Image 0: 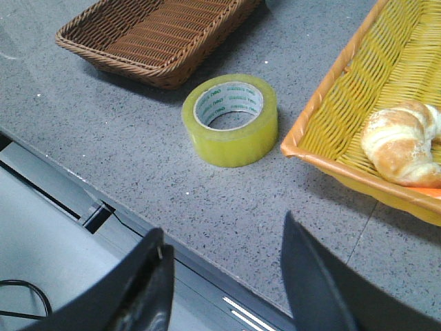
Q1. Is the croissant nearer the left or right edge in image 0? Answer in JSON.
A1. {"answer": "right"}

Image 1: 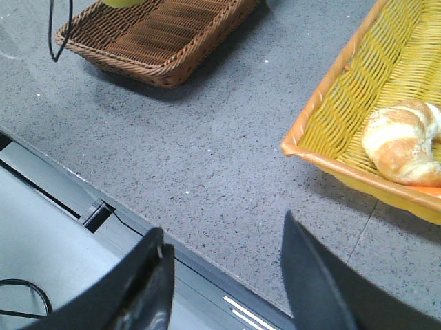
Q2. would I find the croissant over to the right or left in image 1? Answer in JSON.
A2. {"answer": "right"}

